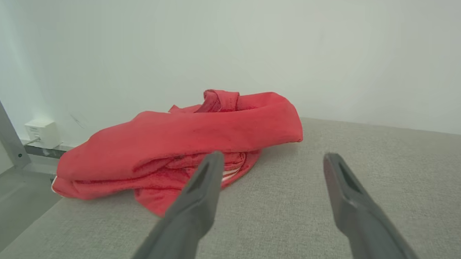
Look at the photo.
How far off is the small white box from whoever took this picture? Measure in cm. Return JSON.
Answer:
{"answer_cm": 80.7}
What's the camera's distance to the red garment? Measure in cm. Return JSON.
Answer:
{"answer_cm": 26.6}
Would a ruler show the small white box as wider than 7.5 centimetres? Return JSON.
Answer:
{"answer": true}
Judging from the image, how far is the small white box from the red garment? Measure in cm. Return JSON.
Answer:
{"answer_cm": 85.5}
